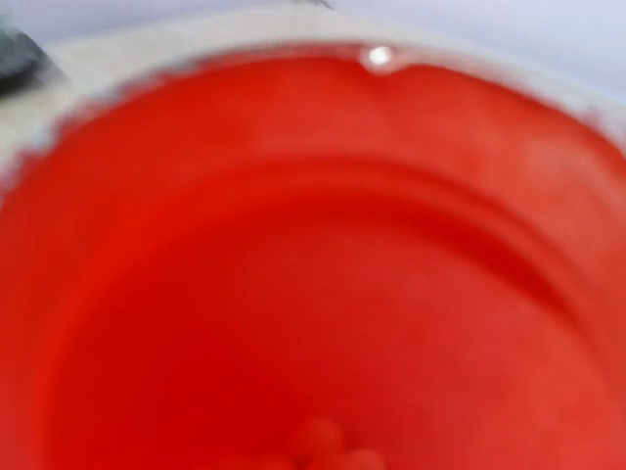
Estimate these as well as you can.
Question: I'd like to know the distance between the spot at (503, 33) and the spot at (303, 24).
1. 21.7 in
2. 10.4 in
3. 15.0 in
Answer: 2

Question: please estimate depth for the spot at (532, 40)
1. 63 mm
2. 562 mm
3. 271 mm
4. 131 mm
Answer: 2

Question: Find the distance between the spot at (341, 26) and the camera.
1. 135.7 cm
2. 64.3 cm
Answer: 2

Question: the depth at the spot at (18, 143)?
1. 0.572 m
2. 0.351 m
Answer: 2

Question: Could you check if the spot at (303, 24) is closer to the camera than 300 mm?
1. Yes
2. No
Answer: 2

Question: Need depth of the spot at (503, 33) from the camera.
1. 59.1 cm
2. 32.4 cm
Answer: 1

